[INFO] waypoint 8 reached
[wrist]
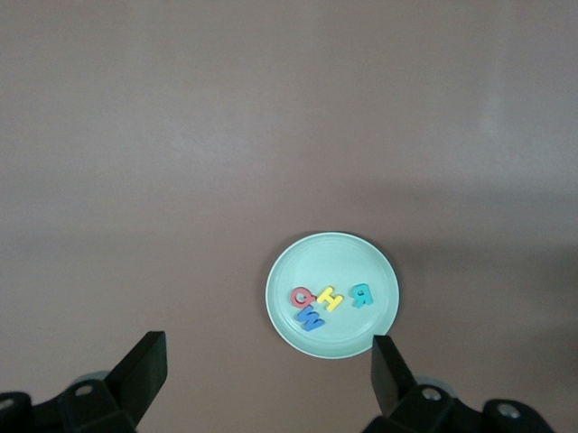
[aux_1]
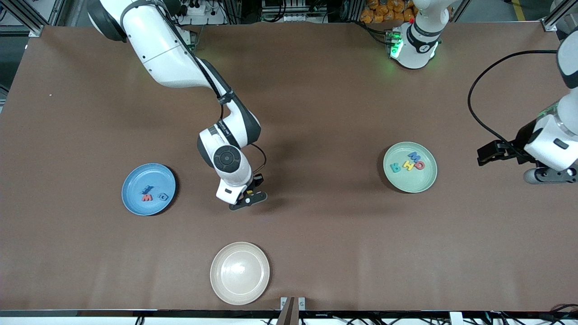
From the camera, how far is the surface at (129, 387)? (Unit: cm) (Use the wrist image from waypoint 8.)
11.8 centimeters.
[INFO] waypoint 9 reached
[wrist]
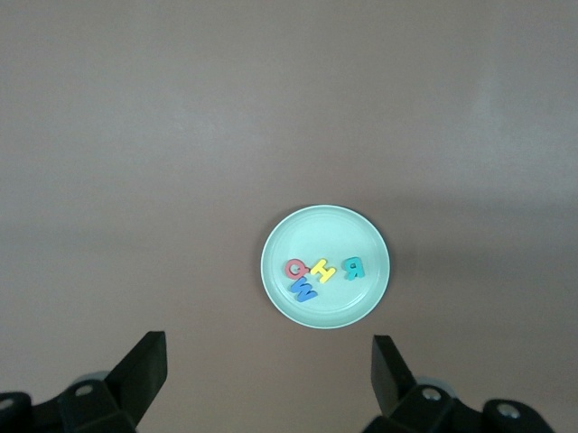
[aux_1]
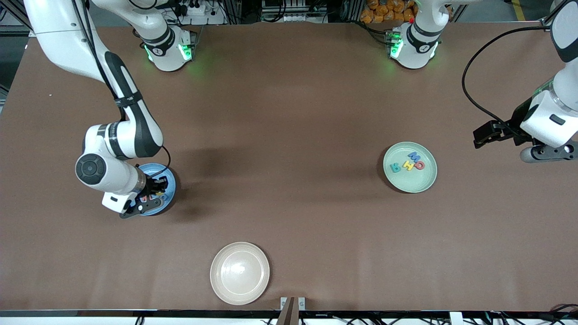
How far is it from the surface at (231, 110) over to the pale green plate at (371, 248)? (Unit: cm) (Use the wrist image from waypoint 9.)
30.8 centimeters.
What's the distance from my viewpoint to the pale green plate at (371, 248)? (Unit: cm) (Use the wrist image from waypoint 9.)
55.4 centimeters.
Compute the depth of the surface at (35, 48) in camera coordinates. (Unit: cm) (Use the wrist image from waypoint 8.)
51.8 centimeters.
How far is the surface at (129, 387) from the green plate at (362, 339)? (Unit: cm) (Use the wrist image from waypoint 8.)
47.6 centimeters.
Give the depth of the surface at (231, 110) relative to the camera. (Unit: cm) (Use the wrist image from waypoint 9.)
53.9 centimeters.
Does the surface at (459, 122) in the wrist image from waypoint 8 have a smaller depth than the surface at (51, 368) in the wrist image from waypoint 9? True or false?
True.
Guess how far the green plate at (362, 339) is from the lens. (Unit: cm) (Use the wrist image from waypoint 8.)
54.6 centimeters.
